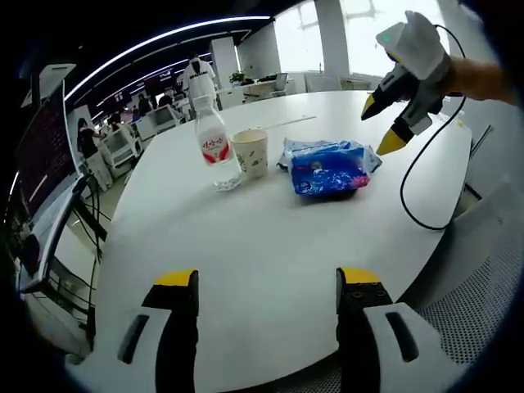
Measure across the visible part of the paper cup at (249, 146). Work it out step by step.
True size: about 9.9 cm
Endpoints: (249, 128), (249, 177)
Size in the image = 177 - 128 = 49 px
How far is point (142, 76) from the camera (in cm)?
325.7
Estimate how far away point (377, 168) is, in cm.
31.1
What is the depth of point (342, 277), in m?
0.091
